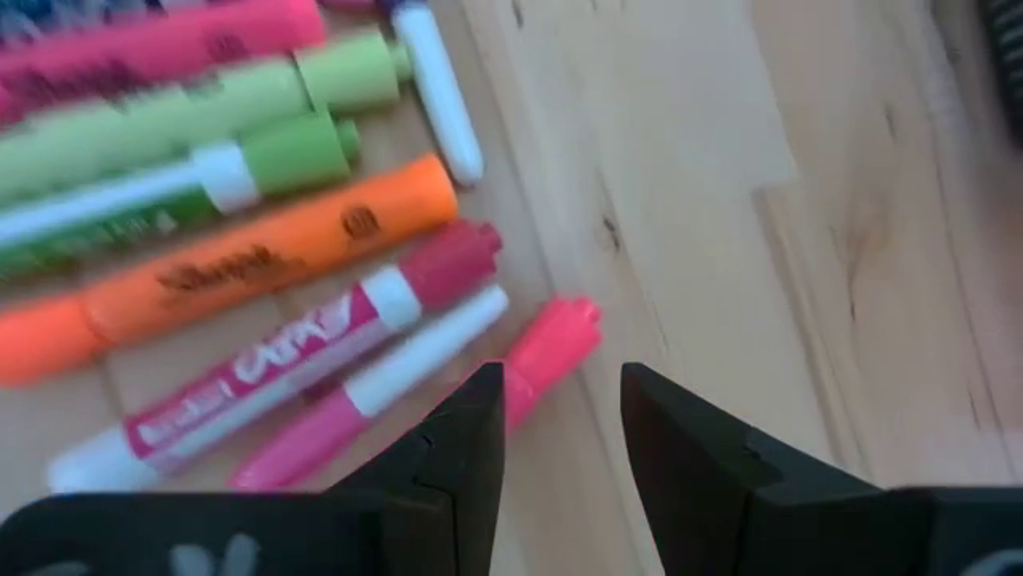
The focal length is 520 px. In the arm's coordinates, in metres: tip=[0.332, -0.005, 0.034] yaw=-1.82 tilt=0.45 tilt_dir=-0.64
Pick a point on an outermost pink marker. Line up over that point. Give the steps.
Outermost pink marker: at (552, 343)
Where the gripper would land: (527, 363)
Gap right in the image: about 0.007 m
Gap up in the image: about 0.005 m
Image right, in the arm's axes = (cos(yaw), sin(yaw)) = (cos(-1.82), sin(-1.82)) = (-0.247, -0.969)
Image up, in the arm's axes = (-sin(yaw), cos(yaw)) = (0.969, -0.247)
Move = gap right * image right + gap up * image up = 0.007 * (-0.247, -0.969) + 0.005 * (0.969, -0.247) = (0.003, -0.008) m
New position = tip + move = (0.332, -0.005) + (0.003, -0.008) = (0.335, -0.013) m
Length of the move = sqrt(0.003^2 + (-0.008)^2) = 0.009 m
Lined up before moving (within 0.02 m)? 0.009 < 0.02, so yes
